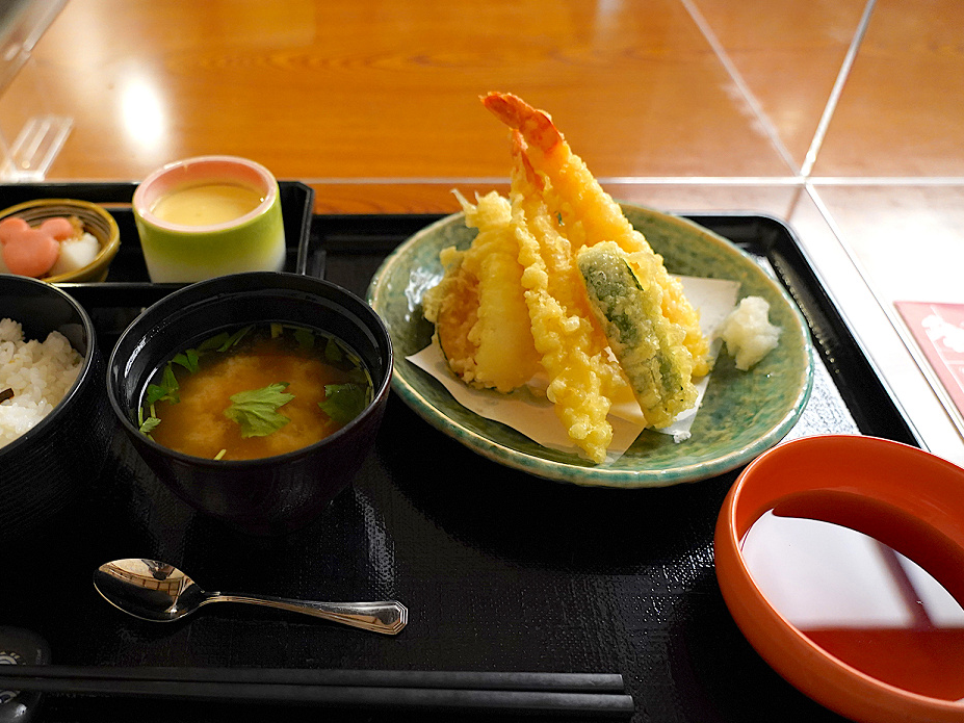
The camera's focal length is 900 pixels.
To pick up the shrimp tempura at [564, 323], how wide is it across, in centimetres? 2.6 cm
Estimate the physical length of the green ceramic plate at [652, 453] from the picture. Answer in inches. 7.4 in
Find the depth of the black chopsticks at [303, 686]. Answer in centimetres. 30.4 cm
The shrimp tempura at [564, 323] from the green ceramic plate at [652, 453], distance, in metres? 0.068 m
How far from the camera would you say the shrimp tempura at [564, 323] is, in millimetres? 388 mm
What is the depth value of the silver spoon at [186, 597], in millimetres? 336 mm
